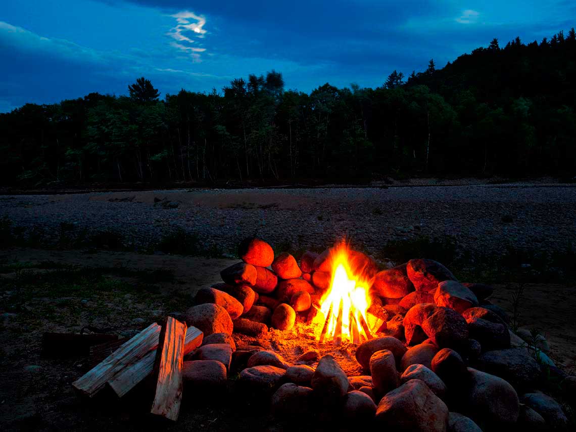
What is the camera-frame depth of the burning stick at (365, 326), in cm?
494.1
